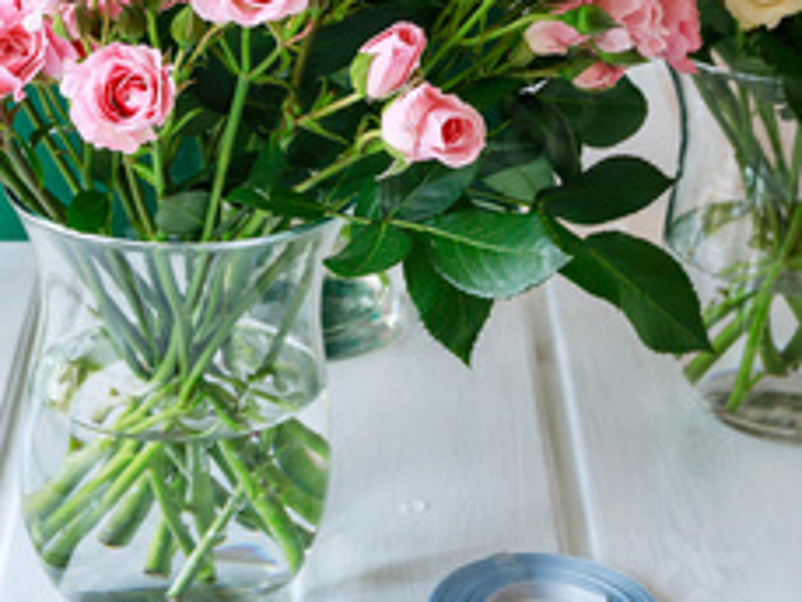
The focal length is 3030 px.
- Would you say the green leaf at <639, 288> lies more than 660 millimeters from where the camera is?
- Yes.
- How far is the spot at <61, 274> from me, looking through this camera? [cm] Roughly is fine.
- 135 centimeters.
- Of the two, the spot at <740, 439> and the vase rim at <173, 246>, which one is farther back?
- The spot at <740, 439>.
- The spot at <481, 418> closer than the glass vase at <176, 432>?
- No.
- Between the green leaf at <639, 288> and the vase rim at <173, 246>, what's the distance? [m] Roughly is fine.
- 0.22 meters.
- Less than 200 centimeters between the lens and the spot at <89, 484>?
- Yes.
